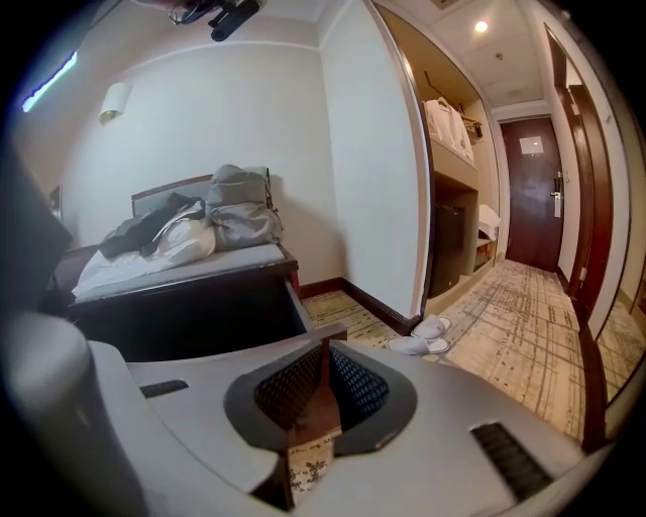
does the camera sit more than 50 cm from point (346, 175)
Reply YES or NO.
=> YES.
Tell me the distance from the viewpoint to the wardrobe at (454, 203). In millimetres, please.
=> 759 mm.
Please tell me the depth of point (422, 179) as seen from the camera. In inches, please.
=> 18.6 in.
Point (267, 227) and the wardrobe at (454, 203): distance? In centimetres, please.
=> 109.9 cm.
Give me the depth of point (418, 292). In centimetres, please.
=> 59.8 cm.
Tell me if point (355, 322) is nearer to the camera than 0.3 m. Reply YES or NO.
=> NO.
